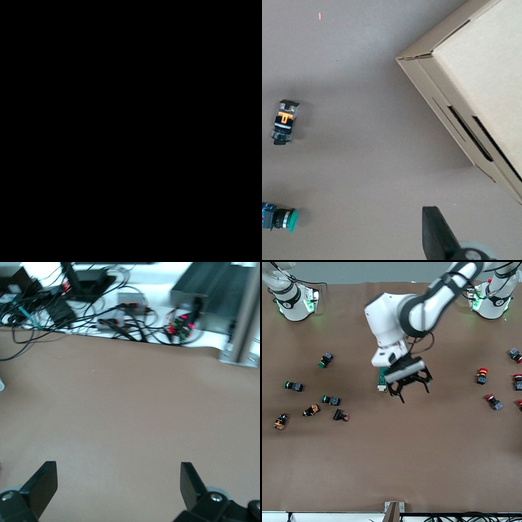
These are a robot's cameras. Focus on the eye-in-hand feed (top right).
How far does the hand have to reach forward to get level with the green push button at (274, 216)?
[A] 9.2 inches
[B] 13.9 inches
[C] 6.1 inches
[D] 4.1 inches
B
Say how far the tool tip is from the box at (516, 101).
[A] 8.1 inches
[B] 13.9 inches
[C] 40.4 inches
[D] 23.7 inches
A
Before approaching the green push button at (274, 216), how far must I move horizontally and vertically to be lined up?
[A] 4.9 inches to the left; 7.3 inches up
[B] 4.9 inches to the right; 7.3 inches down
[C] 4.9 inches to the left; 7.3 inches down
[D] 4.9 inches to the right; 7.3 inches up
C
